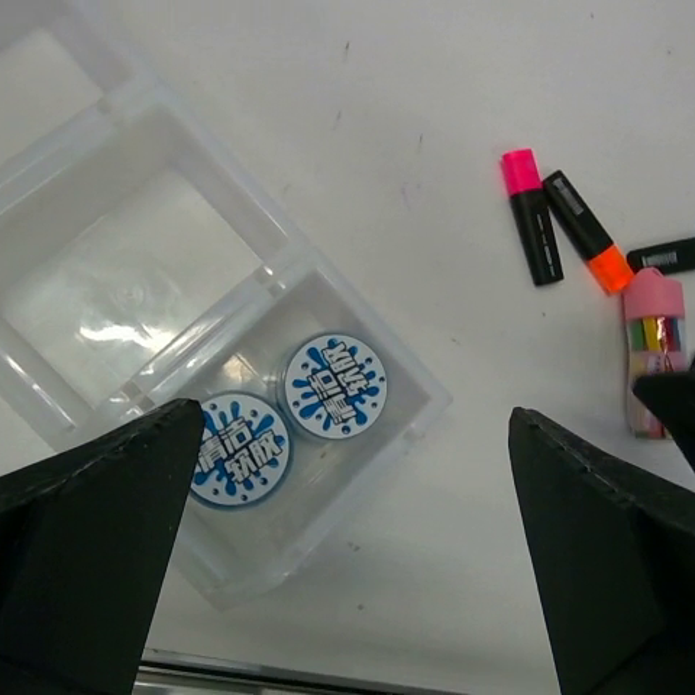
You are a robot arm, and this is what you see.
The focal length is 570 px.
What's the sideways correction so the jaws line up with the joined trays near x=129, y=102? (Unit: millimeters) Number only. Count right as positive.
-126
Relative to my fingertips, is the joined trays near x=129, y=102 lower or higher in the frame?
higher
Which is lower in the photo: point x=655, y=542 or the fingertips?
point x=655, y=542
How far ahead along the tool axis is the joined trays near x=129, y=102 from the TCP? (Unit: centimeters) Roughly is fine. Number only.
21
